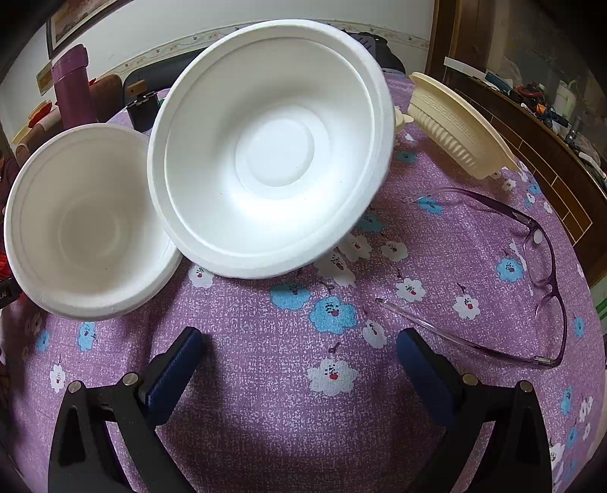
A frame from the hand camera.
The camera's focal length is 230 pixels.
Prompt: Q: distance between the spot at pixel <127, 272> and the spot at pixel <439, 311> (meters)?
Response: Somewhere around 0.193 m.

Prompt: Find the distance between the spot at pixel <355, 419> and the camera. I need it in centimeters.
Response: Depth: 9.3 cm.

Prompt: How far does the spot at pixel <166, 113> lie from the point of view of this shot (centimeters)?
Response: Roughly 10.7 cm from the viewpoint.

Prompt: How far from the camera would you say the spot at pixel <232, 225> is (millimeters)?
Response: Roughly 123 mm.

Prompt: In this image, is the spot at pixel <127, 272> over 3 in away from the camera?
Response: Yep

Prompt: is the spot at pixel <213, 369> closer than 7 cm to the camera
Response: Nope

